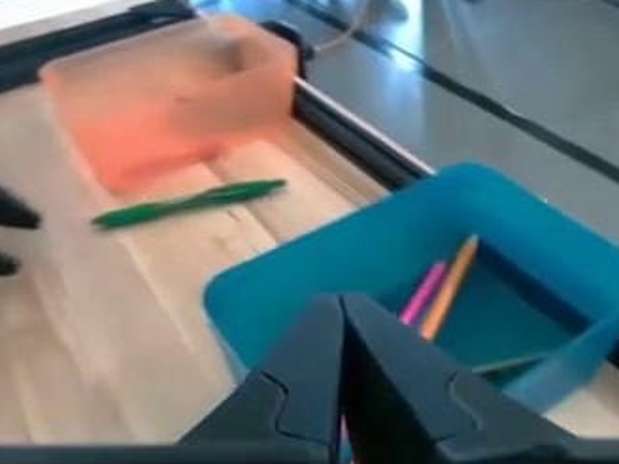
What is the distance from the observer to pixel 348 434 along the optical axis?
0.10 metres

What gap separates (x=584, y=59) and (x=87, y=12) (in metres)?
2.29

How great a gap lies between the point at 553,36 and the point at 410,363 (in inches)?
115.51

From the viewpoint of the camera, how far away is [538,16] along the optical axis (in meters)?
2.84

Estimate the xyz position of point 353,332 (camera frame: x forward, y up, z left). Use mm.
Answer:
(88, -14, -6)

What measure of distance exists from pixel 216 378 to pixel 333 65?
237.4 cm

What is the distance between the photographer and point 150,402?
31.9 centimetres

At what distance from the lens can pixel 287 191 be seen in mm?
454

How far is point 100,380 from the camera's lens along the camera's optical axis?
33.1cm

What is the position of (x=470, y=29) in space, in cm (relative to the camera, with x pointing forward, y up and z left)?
(276.8, 92.3, -73.2)

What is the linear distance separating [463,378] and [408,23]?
117.16 inches

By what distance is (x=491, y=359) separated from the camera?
329 mm

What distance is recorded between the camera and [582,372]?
0.30m

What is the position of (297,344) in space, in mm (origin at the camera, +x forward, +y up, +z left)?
(82, -15, 2)

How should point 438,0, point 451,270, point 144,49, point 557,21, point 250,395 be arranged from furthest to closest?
point 438,0, point 557,21, point 144,49, point 451,270, point 250,395

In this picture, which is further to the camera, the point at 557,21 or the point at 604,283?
the point at 557,21

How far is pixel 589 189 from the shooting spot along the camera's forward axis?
6.103 feet

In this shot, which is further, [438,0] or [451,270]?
[438,0]

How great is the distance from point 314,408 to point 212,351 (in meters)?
0.29

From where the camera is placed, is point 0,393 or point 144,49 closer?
point 0,393

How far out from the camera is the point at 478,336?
1.121ft

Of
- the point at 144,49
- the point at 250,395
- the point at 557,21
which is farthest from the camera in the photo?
the point at 557,21

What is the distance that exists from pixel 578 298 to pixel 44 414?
11.34 inches
